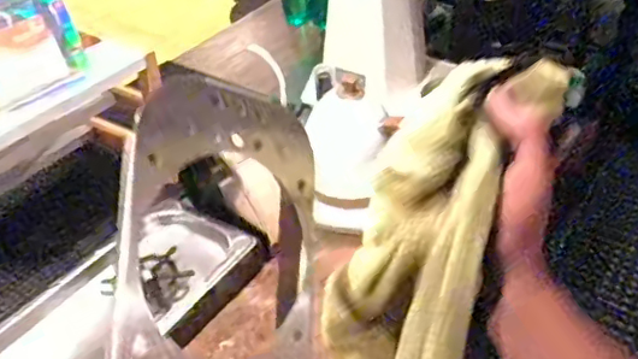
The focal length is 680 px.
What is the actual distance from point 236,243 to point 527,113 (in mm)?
580

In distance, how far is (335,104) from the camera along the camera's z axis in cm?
89.5

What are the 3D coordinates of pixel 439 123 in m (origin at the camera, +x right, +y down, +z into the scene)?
(0.069, -0.032, 0.384)

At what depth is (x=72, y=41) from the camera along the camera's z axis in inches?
33.07

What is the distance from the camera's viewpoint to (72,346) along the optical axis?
0.815 m

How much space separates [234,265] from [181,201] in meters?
0.135

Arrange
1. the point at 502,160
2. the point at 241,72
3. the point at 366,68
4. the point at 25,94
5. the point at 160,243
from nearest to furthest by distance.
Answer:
1. the point at 502,160
2. the point at 25,94
3. the point at 160,243
4. the point at 366,68
5. the point at 241,72

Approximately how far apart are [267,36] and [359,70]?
0.341m

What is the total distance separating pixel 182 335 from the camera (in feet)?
2.663

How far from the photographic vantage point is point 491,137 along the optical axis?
1.211 ft

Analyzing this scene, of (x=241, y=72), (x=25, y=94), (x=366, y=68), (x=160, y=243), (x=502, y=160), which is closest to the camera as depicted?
(x=502, y=160)

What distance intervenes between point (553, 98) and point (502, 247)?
0.090 metres

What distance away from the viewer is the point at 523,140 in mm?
368

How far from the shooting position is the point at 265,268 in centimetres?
88.4

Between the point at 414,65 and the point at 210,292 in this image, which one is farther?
the point at 414,65

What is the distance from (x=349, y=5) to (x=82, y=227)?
0.499 m

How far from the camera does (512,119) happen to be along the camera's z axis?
0.368 m

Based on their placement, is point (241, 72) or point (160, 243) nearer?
point (160, 243)

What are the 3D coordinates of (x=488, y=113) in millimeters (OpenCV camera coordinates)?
(95, -37, 374)

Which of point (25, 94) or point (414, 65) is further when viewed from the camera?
point (414, 65)

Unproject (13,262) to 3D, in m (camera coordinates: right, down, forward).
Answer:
(-0.359, 0.096, 0.878)

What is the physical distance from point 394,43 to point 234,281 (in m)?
0.446

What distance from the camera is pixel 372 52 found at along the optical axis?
107.4 cm
